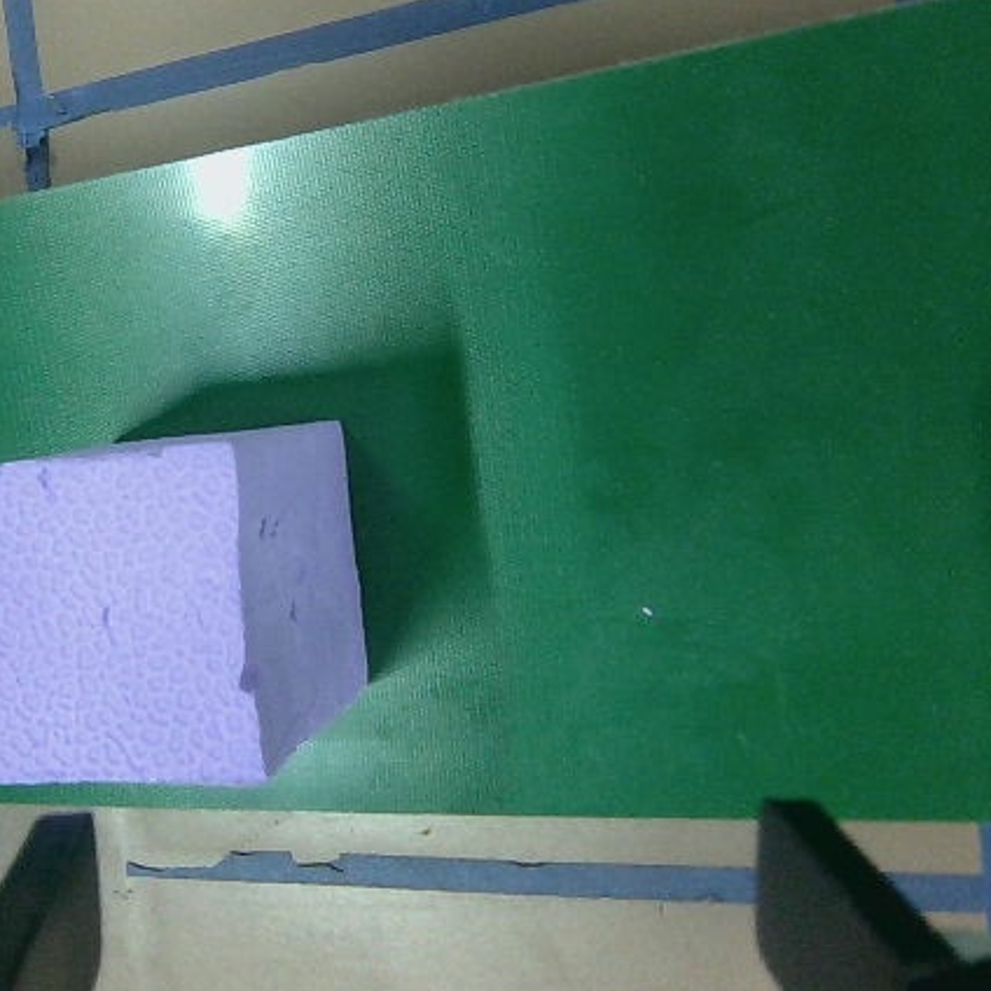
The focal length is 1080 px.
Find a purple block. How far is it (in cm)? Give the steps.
Pixel: (160, 592)
Edge pixels: (140, 442), (177, 781)
Size in the image = √((177 − 140)² + (781 − 442)²) = 341 px
True size ≈ 5.7 cm
Distance = focal length × true size ÷ size in the image = 1080 × 5.7 ÷ 341 = 18.1 cm
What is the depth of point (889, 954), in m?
0.110
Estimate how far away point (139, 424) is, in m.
0.254
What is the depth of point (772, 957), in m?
0.141
